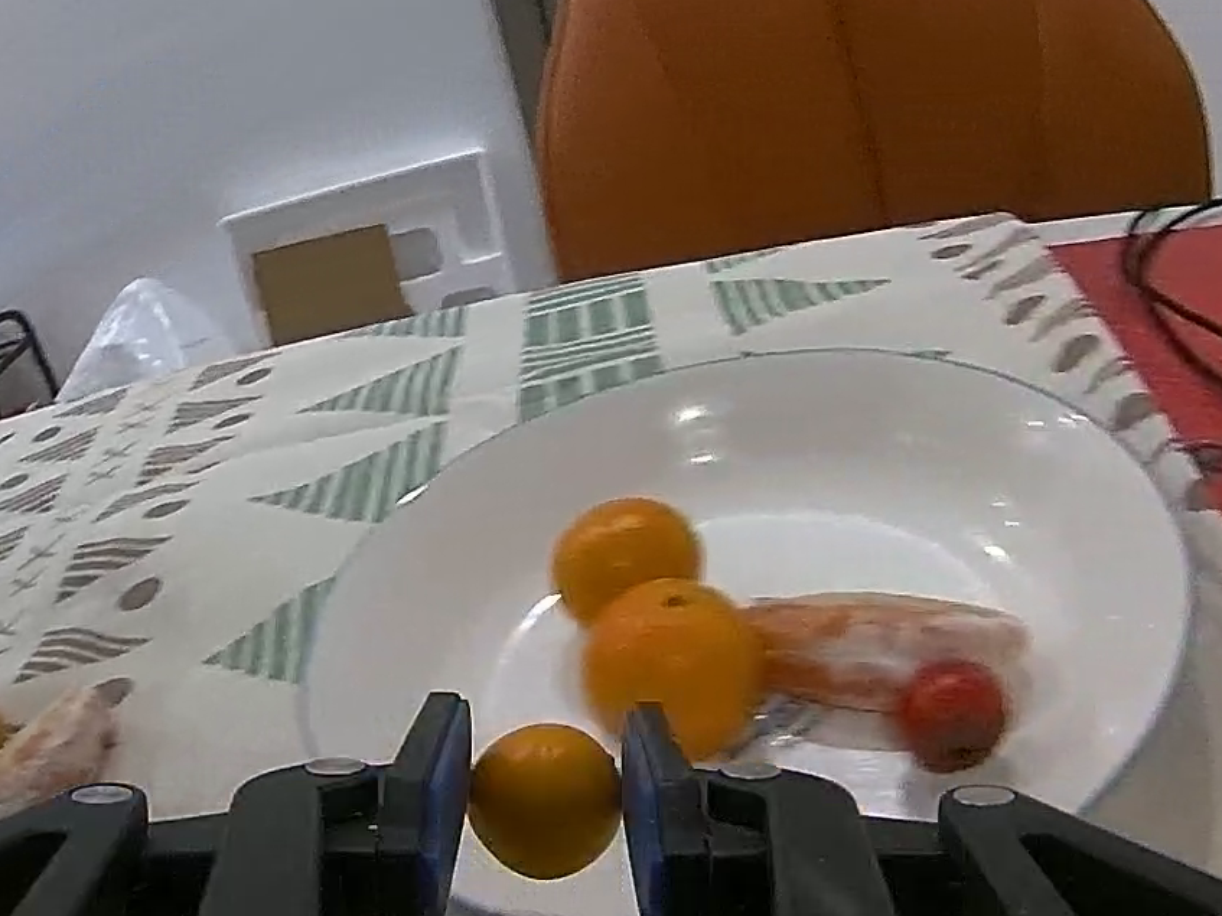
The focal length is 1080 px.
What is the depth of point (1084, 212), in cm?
68.4
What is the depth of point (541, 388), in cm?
41.7
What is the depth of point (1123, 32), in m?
0.63
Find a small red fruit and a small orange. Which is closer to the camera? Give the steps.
Small red fruit: at (951, 711), depth ~ 20.3 cm
Small orange: at (631, 543), depth ~ 26.3 cm
Comparison: 20.3 < 26.3
Closer: small red fruit
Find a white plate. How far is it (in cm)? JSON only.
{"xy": [823, 470], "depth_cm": 29.9}
